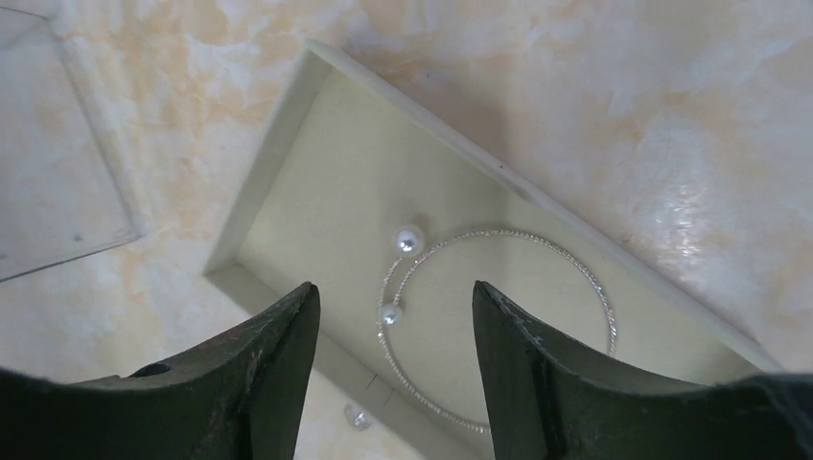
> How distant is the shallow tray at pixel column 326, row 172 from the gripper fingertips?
around 8.3 cm
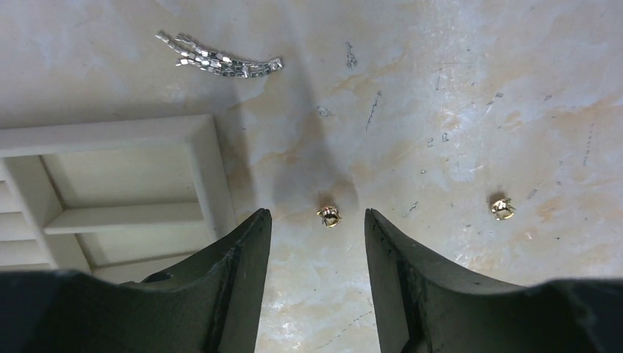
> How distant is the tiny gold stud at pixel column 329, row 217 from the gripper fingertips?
around 1.7 cm
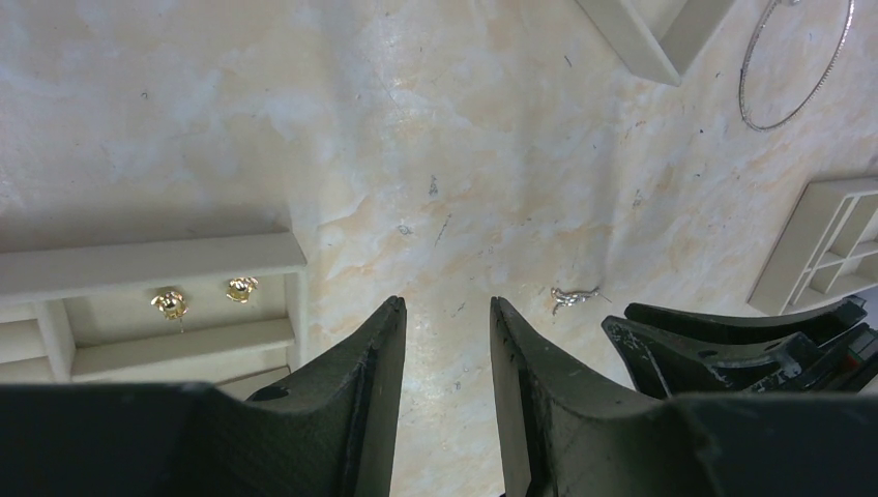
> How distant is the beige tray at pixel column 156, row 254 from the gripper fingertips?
around 10.8 cm
